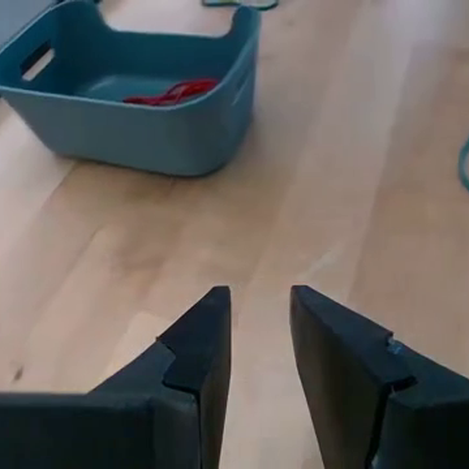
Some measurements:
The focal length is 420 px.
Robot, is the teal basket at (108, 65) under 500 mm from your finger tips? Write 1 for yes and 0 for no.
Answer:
1
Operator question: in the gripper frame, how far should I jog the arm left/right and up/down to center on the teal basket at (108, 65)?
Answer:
left 95 mm, up 70 mm
